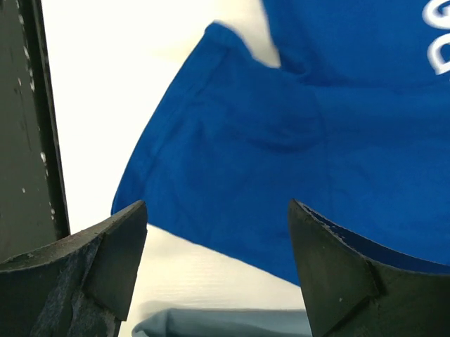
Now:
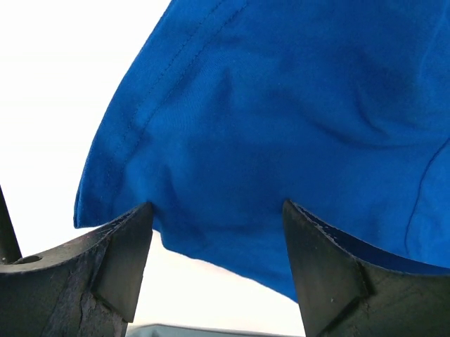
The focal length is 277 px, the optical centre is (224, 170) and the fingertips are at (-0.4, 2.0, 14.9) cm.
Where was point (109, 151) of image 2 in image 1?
[135, 171]
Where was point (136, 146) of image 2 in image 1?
[152, 167]
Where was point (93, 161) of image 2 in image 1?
[125, 177]
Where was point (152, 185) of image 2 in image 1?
[162, 193]
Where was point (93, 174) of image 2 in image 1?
[126, 186]
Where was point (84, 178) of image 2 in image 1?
[120, 189]
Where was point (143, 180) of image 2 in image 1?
[156, 190]
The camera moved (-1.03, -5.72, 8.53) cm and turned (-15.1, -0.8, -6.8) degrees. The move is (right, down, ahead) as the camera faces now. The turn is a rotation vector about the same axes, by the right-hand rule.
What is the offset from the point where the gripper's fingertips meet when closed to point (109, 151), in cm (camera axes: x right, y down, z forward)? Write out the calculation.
Same point in image 1: (135, 171)
Lens distortion: small
With the camera's turn undone = (135, 171) rotated by (15.1, 0.8, 6.8) degrees = (141, 86)
Parallax in y = 86 - 151 = -65 px
Pixels from centre = 86 - 170 = -84 px
Depth = (focal length · move down - pixels from centre · move ahead) / parallax = (277 · (-5.72) - (-84) · 8.53) / (-65) = (-1584.44 - (-716.52)) / (-65) = -867.92 / (-65) = 13.4 cm
Right of the camera = (x - centre x) · depth / focal length = (109 - 224) · 13.4 / 277 = -5.6 cm
Down from the camera = (y - centre y) · depth / focal length = (151 - 170) · 13.4 / 277 = -0.9 cm
From the fingertips = (right, down, depth) - fingertips = (-5.6, -0.9, 13.4) - (-0.4, 2.0, 14.9) = (-5.2, -2.9, -1.5) cm
Would closing now pinch that exact spot? no
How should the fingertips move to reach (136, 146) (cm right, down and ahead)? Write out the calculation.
Same point in image 1: (152, 167)
Lens distortion: small
With the camera's turn undone = (152, 167) rotated by (15.1, 0.8, 6.8) degrees = (158, 84)
Parallax in y = 84 - 146 = -62 px
Pixels from centre = 84 - 170 = -86 px
Depth = (focal length · move down - pixels from centre · move ahead) / parallax = (277 · (-5.72) - (-86) · 8.53) / (-62) = (-1584.44 - (-733.58)) / (-62) = -850.86 / (-62) = 13.7 cm
Right of the camera = (x - centre x) · depth / focal length = (136 - 224) · 13.7 / 277 = -4.4 cm
Down from the camera = (y - centre y) · depth / focal length = (146 - 170) · 13.7 / 277 = -1.2 cm
From the fingertips = (right, down, depth) - fingertips = (-4.4, -1.2, 13.7) - (-0.4, 2.0, 14.9) = (-4.0, -3.2, -1.2) cm
Would closing now pinch that exact spot? no
